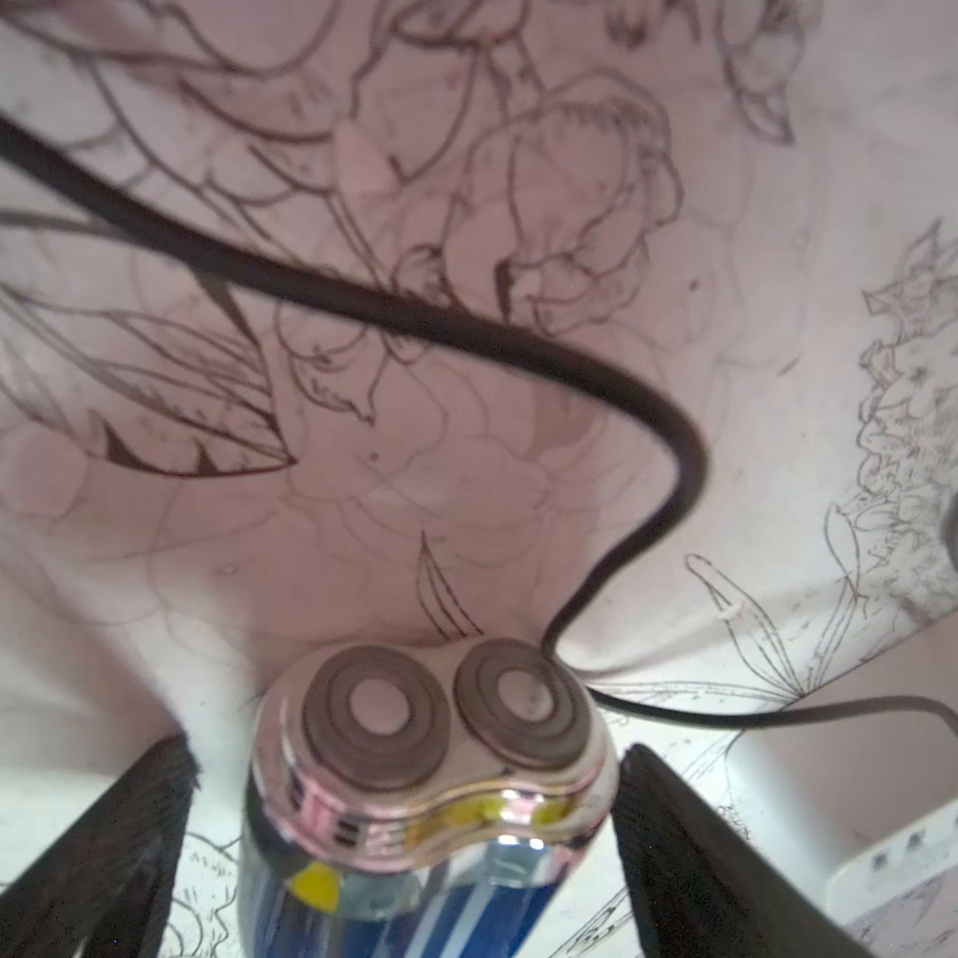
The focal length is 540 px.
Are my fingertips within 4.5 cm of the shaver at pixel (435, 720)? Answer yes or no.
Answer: Yes.
